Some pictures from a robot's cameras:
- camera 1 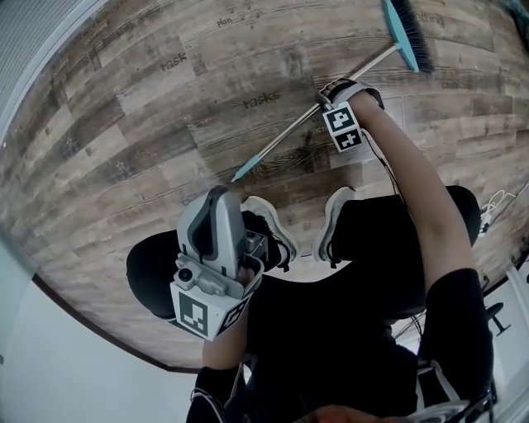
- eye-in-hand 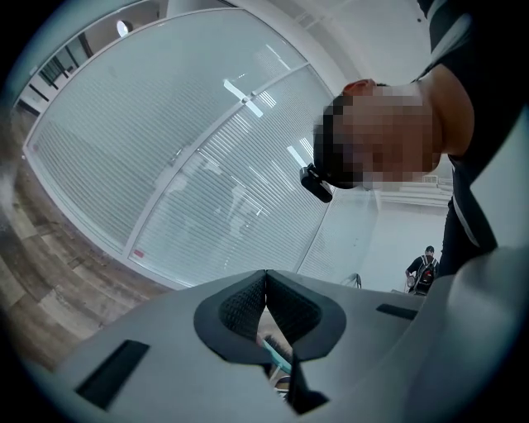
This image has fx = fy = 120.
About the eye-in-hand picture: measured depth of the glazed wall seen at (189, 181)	0.528 metres
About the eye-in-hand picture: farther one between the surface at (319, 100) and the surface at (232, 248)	The surface at (319, 100)
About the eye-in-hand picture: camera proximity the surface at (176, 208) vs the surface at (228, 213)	The surface at (176, 208)
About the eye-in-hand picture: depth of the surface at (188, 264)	0.550 metres
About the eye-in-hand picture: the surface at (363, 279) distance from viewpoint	1.864 metres
